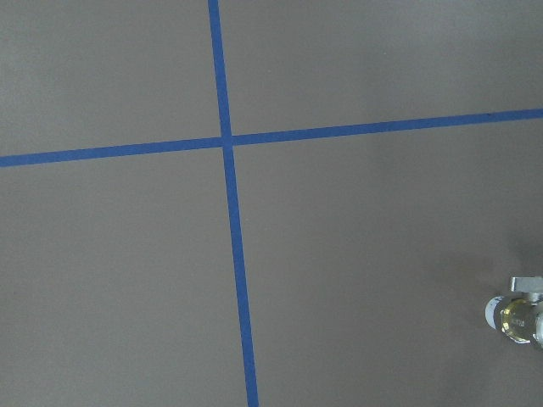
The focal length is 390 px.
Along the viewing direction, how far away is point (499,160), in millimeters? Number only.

404

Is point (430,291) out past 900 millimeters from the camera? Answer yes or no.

No

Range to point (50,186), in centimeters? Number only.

37.6

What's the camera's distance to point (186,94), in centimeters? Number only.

39.0

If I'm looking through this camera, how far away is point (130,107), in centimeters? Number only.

38.6

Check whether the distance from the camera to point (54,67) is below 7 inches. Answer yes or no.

No

